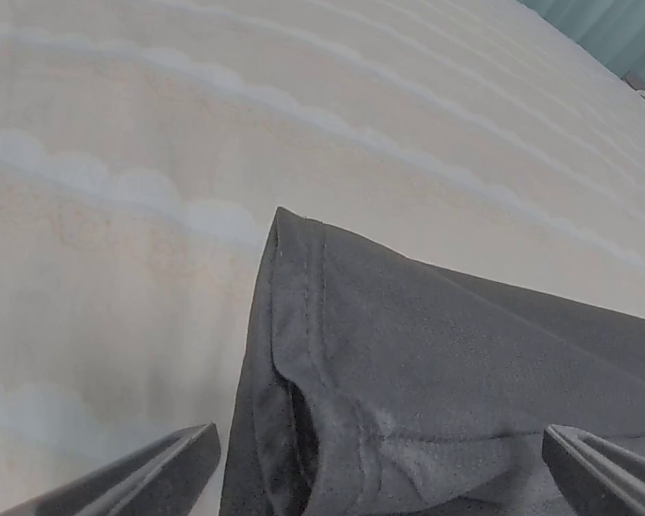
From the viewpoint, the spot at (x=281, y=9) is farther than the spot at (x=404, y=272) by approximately 10.1cm.
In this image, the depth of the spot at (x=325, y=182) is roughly 15.2cm.
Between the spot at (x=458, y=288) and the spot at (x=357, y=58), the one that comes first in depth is the spot at (x=458, y=288).
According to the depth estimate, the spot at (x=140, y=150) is 13.0cm from the camera.
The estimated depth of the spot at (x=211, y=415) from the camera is 9.3cm.
